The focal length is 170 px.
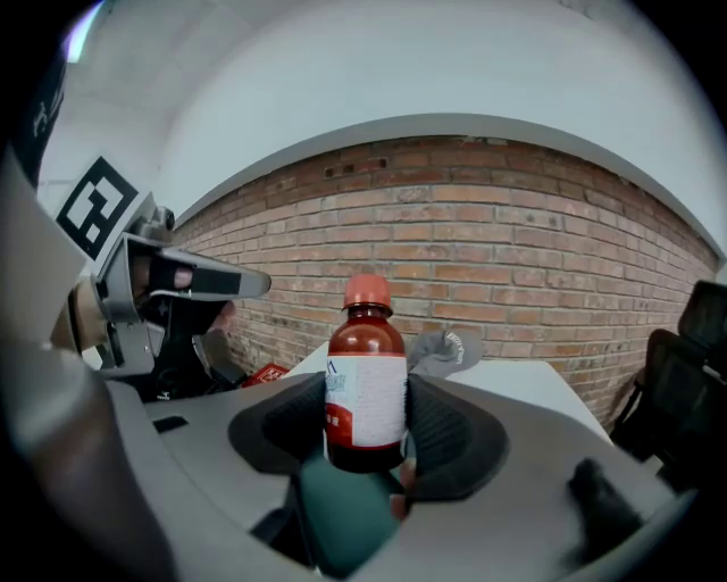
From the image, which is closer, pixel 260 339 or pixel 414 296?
pixel 414 296

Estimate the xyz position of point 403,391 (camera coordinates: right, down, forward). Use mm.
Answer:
(19, 53, 82)

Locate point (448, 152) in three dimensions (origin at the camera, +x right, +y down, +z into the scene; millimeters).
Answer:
(244, -420, 409)

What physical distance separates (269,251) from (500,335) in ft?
3.071

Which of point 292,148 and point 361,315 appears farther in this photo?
point 292,148

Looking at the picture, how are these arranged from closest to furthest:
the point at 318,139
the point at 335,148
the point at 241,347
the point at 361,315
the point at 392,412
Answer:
the point at 392,412
the point at 361,315
the point at 318,139
the point at 335,148
the point at 241,347

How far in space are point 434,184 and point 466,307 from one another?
382 millimetres

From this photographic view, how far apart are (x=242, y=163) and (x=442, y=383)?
86.0 centimetres

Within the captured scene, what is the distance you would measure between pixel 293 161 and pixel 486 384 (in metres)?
0.955

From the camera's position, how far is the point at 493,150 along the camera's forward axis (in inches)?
14.23

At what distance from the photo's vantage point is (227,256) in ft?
2.649

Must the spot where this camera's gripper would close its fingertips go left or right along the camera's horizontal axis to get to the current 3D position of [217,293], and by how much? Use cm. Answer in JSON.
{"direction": "left", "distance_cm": 11.3}

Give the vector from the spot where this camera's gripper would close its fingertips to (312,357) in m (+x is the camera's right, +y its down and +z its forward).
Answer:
(-0.173, 0.165, 0.427)

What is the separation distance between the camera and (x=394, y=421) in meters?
0.073

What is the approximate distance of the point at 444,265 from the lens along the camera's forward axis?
1.578ft

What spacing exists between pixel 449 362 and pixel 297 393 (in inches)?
15.56

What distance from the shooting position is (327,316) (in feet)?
2.111

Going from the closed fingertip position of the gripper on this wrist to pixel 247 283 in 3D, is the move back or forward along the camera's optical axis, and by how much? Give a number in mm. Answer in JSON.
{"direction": "forward", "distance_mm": 29}

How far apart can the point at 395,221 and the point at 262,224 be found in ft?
1.938

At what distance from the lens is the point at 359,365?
0.256 feet

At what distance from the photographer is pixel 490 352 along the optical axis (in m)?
0.477

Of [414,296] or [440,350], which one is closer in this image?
[440,350]

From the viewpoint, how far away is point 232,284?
0.123 m

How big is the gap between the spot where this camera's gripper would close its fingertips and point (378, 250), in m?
0.469

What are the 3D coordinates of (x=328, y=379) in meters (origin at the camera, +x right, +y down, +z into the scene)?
(-0.020, 0.046, 0.084)

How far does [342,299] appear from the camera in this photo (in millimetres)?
608

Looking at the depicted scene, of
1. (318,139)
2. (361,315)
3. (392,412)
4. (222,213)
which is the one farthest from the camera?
(222,213)
